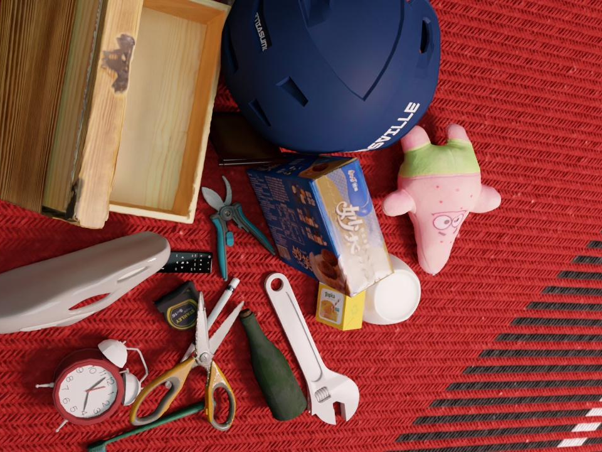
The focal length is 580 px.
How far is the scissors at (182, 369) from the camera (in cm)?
80.0
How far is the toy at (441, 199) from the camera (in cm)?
88.4
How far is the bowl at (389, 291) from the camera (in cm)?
88.8
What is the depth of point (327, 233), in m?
0.721
